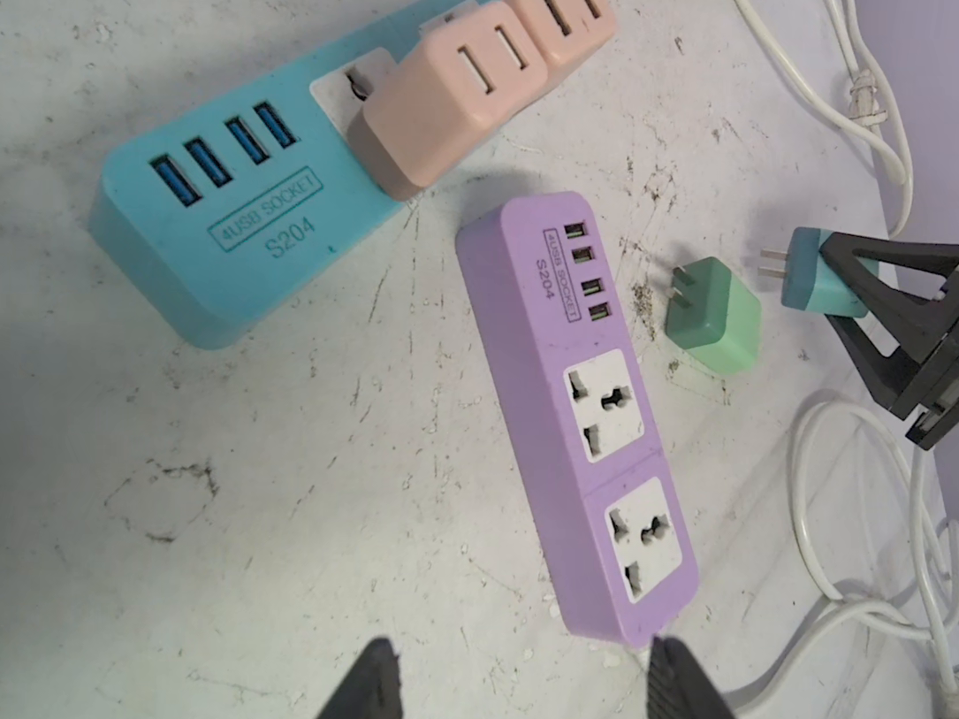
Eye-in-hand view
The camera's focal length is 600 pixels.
How far is the green plug at (714, 317) to the blue power strip at (241, 207)? Tell me briefly.
Around 21.4cm.
Quick one: is the green plug at (714, 317) under 9.8cm wide? Reply YES or NO.
YES
I'm curious how wide the purple power strip at (582, 410) is. Tell me briefly.
My estimate is 5.6cm.
Tell me: the blue power strip at (241, 207) or the purple power strip at (582, 410), which is nearer the camera? Tell me briefly.
The blue power strip, by the look of it.
Next, the distance between the teal plug at (805, 264) and the purple power strip at (582, 410). Tell me briefly.
Close to 19.5cm.
